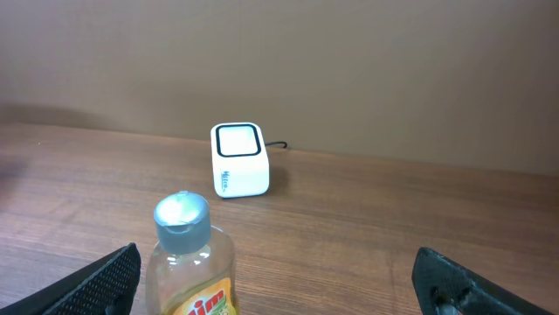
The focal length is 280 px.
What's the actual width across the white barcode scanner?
around 9.0 cm
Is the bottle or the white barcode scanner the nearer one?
the bottle
